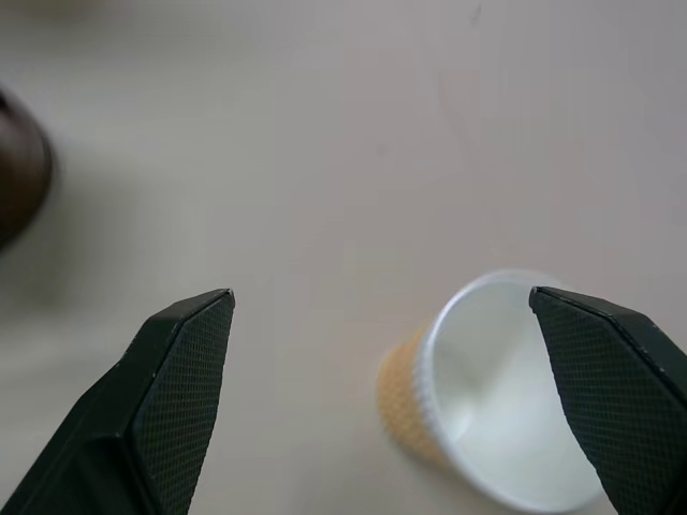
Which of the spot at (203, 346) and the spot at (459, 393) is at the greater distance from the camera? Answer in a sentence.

Between the spot at (459, 393) and the spot at (203, 346), the one that lies farther from the camera is the spot at (459, 393).

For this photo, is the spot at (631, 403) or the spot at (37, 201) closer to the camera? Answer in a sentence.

Of the spot at (37, 201) and the spot at (631, 403), the one nearer the lens is the spot at (631, 403).

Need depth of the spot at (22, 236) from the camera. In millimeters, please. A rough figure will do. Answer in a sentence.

The camera is separated from the spot at (22, 236) by 191 mm.

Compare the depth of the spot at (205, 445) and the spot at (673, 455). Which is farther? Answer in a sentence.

Between the spot at (205, 445) and the spot at (673, 455), the object deeper in the scene is the spot at (205, 445).

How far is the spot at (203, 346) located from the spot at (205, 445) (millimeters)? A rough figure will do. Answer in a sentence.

The real-world distance between the spot at (203, 346) and the spot at (205, 445) is approximately 19 mm.

